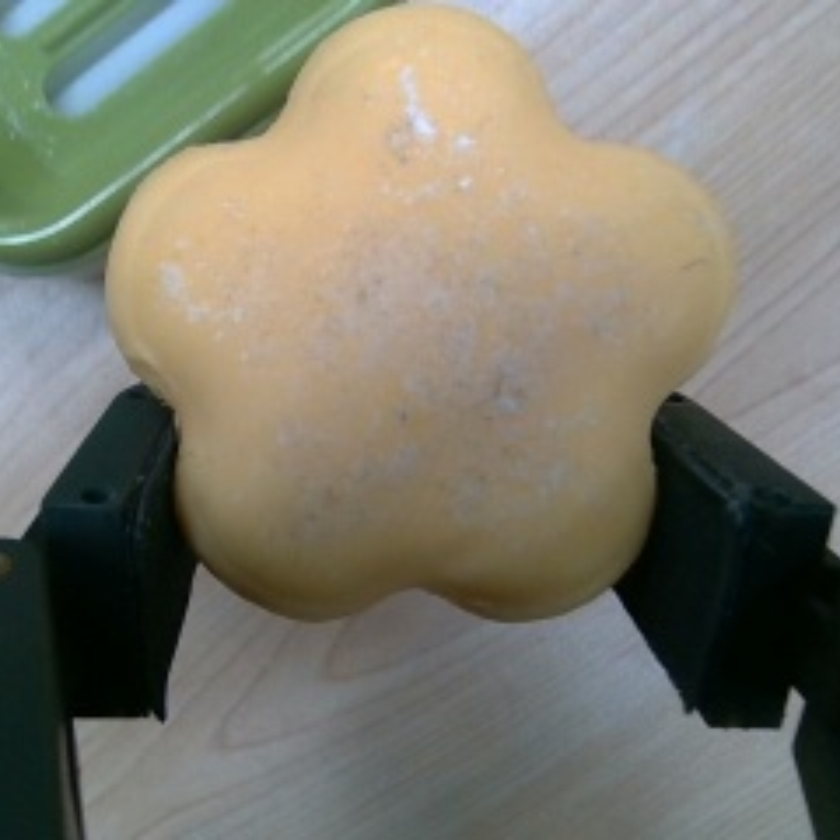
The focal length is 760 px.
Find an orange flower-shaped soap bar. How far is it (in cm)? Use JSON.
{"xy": [425, 281], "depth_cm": 7.3}
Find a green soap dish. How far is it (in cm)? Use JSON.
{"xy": [15, 103], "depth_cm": 14.2}
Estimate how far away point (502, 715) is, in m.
0.161
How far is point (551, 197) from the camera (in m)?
0.074
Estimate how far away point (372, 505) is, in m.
0.076
